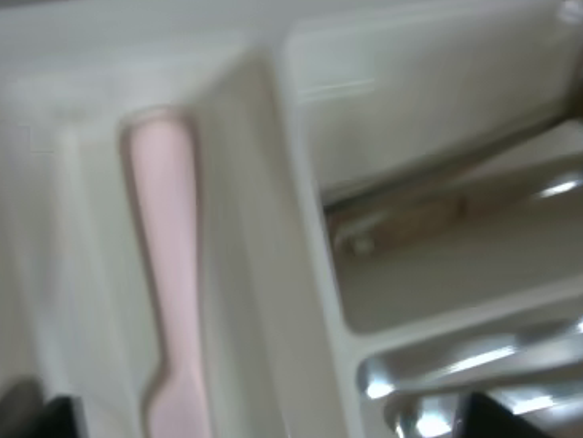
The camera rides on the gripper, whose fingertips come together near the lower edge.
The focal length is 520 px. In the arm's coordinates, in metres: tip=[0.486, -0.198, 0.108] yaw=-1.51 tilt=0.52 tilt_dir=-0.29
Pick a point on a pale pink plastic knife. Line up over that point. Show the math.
Pale pink plastic knife: at (168, 317)
Spot straight below the gripper: (218, 332)
Gap right in the image ≈ -0.020 m
Gap up in the image ≈ 0.006 m
Image right, in the arm's axes = (cos(yaw), sin(yaw)) = (cos(-1.51), sin(-1.51)) = (0.061, -0.998)
Image up, in the arm's axes = (-sin(yaw), cos(yaw)) = (0.998, 0.061)
Move = gap right · image right + gap up · image up = -0.020 · (0.061, -0.998) + 0.006 · (0.998, 0.061) = (0.005, 0.020) m
New position = tip + move = (0.486, -0.198) + (0.005, 0.020) = (0.491, -0.178) m
Length of the move = √(0.005² + 0.020²) = 0.021 m
Lined up already (within 0.02 m)? 0.021 ≥ 0.02, so no
